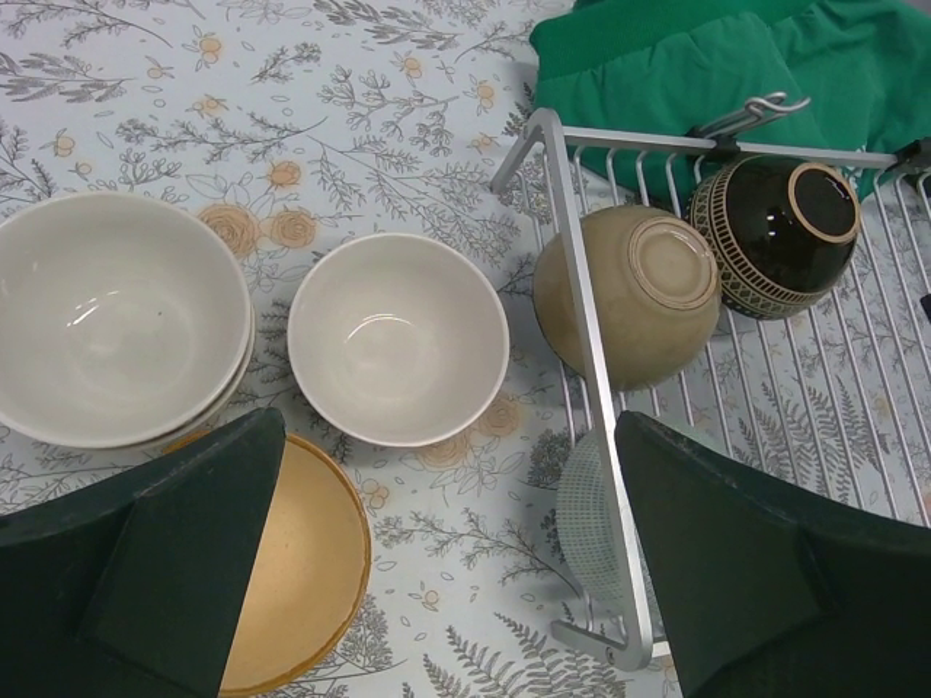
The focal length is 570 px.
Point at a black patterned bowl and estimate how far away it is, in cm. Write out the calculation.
Position in the image: (777, 218)
Endpoints: (749, 157), (813, 302)
Apparent size = √((813 − 749)² + (302 − 157)²) = 158 px
Actual size ≈ 10.0 cm
Distance from the camera = focal length × actual size / apparent size = 570 × 10.0 / 158 = 36.1 cm
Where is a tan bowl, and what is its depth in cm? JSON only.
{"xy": [650, 262], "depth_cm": 29.6}
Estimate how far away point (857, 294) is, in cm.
46.9
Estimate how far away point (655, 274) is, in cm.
29.5
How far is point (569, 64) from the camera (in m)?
0.40
